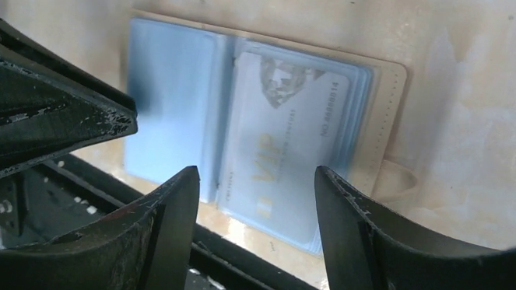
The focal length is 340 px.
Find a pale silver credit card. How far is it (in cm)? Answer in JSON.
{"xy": [289, 96], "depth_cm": 16.2}
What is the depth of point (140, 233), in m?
0.077
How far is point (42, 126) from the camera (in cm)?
15.7
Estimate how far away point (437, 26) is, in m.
0.129
